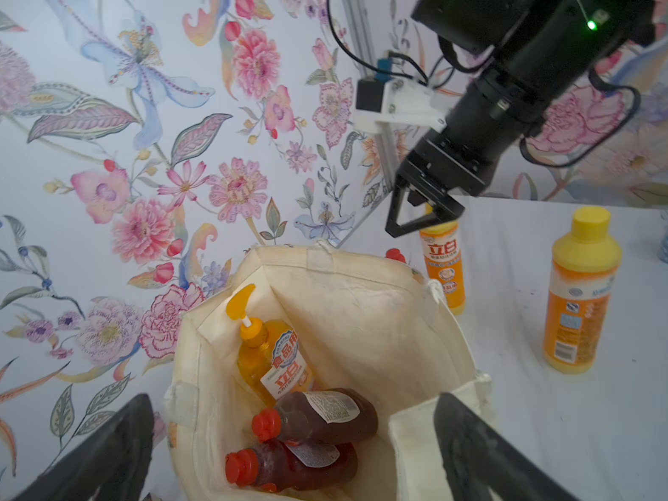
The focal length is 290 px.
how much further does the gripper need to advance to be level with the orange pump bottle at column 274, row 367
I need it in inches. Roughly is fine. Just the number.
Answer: 8
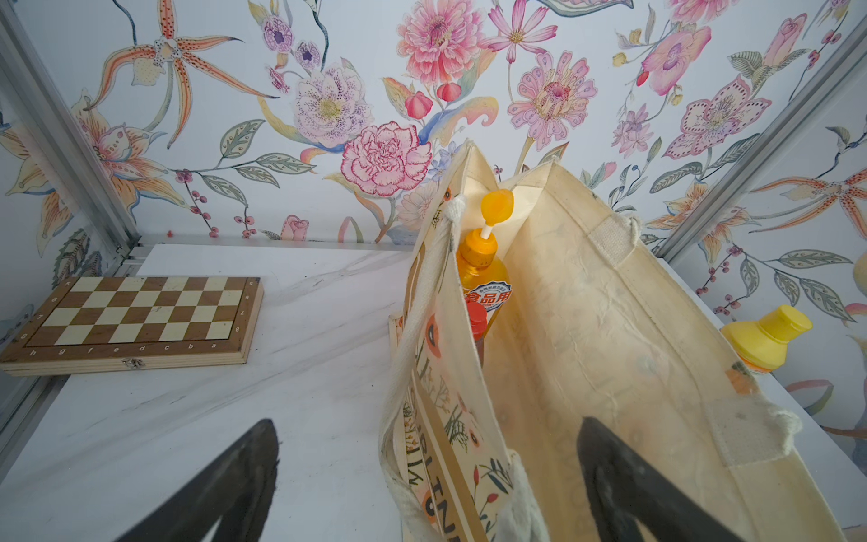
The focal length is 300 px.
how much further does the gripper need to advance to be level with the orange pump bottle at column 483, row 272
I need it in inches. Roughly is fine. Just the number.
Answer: 8
